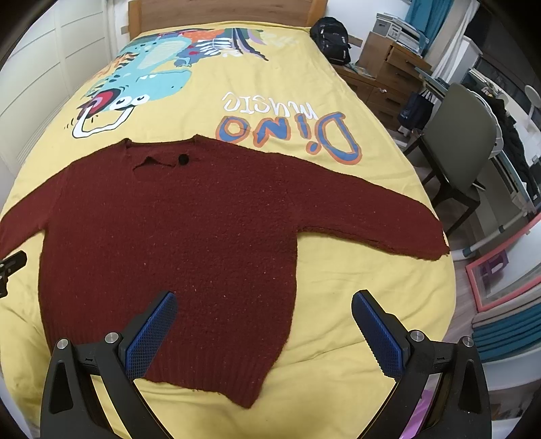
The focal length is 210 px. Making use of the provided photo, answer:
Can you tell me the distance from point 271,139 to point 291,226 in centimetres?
21.9

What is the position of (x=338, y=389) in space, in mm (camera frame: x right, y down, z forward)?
(99, 223, 221)

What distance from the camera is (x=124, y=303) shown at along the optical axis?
0.236m

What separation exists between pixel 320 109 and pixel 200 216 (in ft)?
1.639

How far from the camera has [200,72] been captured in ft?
1.980

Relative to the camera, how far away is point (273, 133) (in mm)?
437

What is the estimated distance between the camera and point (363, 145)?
0.487m

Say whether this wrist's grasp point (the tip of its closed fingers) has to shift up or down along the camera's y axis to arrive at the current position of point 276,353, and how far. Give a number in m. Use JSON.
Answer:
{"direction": "down", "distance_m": 0.122}

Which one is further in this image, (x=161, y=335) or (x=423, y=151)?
(x=423, y=151)

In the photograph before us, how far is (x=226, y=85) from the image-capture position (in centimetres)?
54.8

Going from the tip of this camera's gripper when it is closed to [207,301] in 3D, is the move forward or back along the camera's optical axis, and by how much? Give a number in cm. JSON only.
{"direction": "forward", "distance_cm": 13.0}

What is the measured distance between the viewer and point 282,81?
2.057 ft

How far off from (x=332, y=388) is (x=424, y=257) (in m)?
0.320

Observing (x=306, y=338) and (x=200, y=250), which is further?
(x=200, y=250)

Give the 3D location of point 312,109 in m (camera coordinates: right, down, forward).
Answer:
(0.131, -0.362, 0.540)

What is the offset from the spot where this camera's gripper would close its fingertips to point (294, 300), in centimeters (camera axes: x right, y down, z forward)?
(3.5, 5.9, 14.8)

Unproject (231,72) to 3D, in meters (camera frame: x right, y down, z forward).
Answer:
(-0.139, -0.606, 0.618)

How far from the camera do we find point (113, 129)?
40.2 centimetres

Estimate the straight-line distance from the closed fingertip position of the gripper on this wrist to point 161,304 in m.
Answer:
0.067

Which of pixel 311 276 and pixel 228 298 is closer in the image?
pixel 228 298

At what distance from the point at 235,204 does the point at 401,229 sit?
1.079 ft

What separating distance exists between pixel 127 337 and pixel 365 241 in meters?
0.365

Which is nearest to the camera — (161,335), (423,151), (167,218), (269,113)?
(161,335)

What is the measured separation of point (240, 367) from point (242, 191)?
265mm

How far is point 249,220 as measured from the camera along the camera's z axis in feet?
1.047

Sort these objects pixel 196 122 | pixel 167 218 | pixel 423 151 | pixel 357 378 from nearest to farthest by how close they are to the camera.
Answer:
pixel 357 378
pixel 167 218
pixel 196 122
pixel 423 151

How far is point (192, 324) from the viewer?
24.0 centimetres
